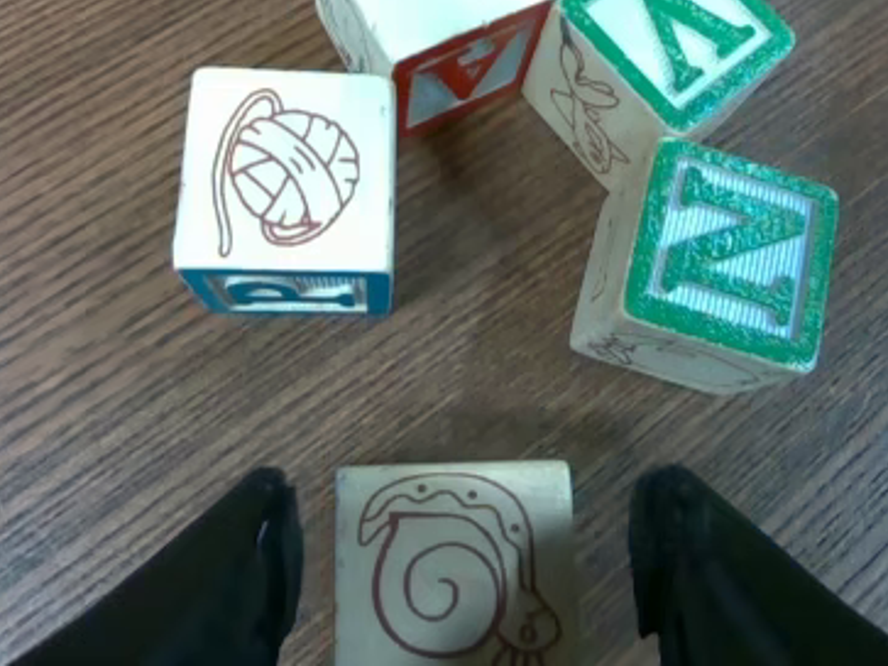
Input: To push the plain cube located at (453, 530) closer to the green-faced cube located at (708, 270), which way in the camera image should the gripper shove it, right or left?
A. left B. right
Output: B
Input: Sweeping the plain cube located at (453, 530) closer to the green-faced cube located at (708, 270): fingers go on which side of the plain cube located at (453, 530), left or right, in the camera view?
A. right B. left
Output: B
